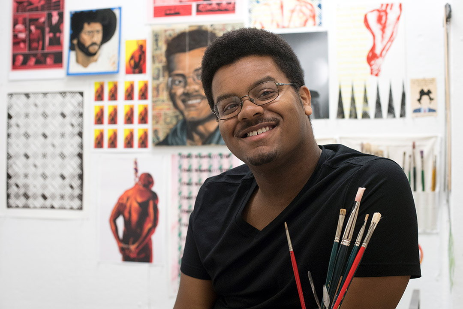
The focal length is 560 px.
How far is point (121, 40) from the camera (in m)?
1.55
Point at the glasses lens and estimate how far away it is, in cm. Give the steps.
Position in the image: (264, 92)
Edge pixels: (250, 97), (278, 87)
Size in the image = sqrt((278 - 250)**2 + (97 - 87)**2) = 30 px
Real size ~ 4.8 cm
Depth = focal length * real size / size in the image = 560 * 4.8 / 30 = 89.6 cm
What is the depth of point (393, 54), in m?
1.40
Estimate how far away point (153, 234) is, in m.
1.52
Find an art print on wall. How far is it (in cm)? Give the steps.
Position in the image: (183, 86)
Edge pixels: (181, 145), (184, 24)
Size in the image = sqrt((184 - 181)**2 + (145 - 24)**2) = 121 px
Real size ~ 32.5 cm
Depth = focal length * real size / size in the image = 560 * 32.5 / 121 = 150.4 cm
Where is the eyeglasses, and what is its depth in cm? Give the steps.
Position in the image: (254, 95)
Edge pixels: (214, 113), (291, 83)
Size in the image = sqrt((291 - 214)**2 + (113 - 83)**2) = 83 px
Real size ~ 13.8 cm
Depth = focal length * real size / size in the image = 560 * 13.8 / 83 = 93.1 cm
